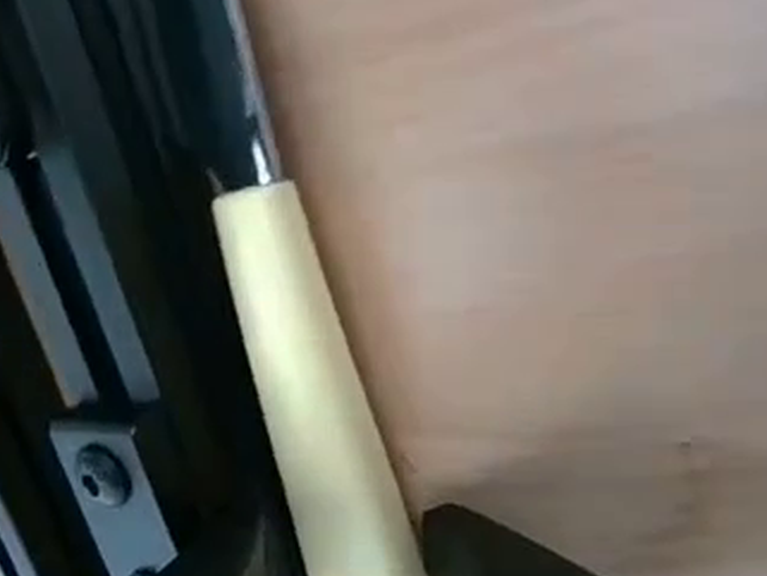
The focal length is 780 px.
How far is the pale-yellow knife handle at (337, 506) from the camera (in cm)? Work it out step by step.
Real size ≈ 1.4 cm
Endpoints: (294, 518), (396, 492)
Size in pixels = sqrt((396 - 294)^2 + (518 - 492)^2) = 105 px
Depth = focal length * real size / size in pixels = 780 * 1.4 / 105 = 10.4 cm
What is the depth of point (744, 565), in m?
0.08
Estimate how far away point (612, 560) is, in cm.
8.5
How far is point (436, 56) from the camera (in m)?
0.07
